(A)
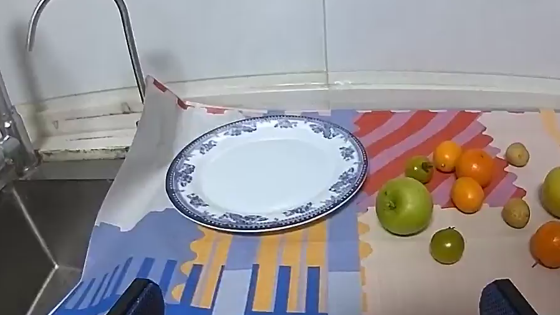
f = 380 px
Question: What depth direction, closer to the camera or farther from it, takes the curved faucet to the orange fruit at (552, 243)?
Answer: closer

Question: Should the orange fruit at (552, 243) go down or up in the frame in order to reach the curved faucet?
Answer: up

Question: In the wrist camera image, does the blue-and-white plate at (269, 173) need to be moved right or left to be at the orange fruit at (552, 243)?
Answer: right

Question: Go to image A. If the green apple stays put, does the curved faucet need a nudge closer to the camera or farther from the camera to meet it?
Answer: closer

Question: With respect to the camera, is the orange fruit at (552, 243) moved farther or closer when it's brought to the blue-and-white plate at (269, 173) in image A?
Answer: farther

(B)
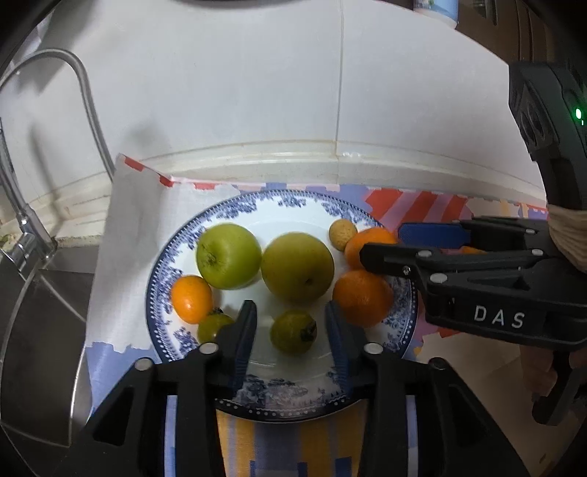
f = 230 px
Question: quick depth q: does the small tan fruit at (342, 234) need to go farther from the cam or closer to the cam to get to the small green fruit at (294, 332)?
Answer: closer

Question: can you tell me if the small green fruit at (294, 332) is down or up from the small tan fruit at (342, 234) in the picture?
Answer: down

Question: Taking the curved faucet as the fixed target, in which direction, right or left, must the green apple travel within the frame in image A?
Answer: left

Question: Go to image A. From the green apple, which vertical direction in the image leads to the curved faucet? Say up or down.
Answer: up

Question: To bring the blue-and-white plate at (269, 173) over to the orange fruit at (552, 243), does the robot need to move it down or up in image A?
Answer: down

